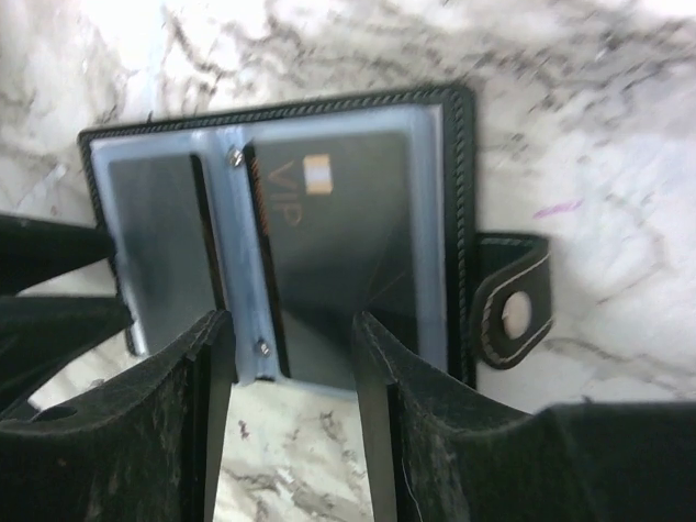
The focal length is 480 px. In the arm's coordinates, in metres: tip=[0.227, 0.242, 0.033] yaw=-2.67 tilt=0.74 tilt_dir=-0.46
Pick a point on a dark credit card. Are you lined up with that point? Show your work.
Dark credit card: pixel (330, 181)
Spot straight below the gripper: (313, 306)
Error right in the picture ≈ 0.008 m
Error up in the picture ≈ 0.043 m
Picture right, in the arm's axes = (cos(yaw), sin(yaw)) = (cos(-2.67), sin(-2.67)) = (-0.891, -0.454)
Picture up, in the arm's axes = (-sin(yaw), cos(yaw)) = (0.454, -0.891)
Move = error right * picture right + error up * picture up = 0.008 * (-0.891, -0.454) + 0.043 * (0.454, -0.891) = (0.012, -0.042) m
Target = tip + move = (0.227, 0.242) + (0.012, -0.042) = (0.239, 0.200) m
Length of the move = sqrt(0.012^2 + (-0.042)^2) = 0.044 m
Lined up (within 0.02 m)? 0.044 >= 0.02, so no
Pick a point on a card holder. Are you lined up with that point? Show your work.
Card holder: pixel (284, 213)
Spot straight below the gripper: (313, 306)
Error right in the picture ≈ -0.009 m
Error up in the picture ≈ 0.031 m
Picture right, in the arm's axes = (cos(yaw), sin(yaw)) = (cos(-2.67), sin(-2.67)) = (-0.891, -0.454)
Picture up, in the arm's axes = (-sin(yaw), cos(yaw)) = (0.454, -0.891)
Move = error right * picture right + error up * picture up = -0.009 * (-0.891, -0.454) + 0.031 * (0.454, -0.891) = (0.022, -0.024) m
Target = tip + move = (0.227, 0.242) + (0.022, -0.024) = (0.249, 0.218) m
Length of the move = sqrt(0.022^2 + (-0.024)^2) = 0.033 m
Lined up (within 0.02 m)? 0.033 >= 0.02, so no
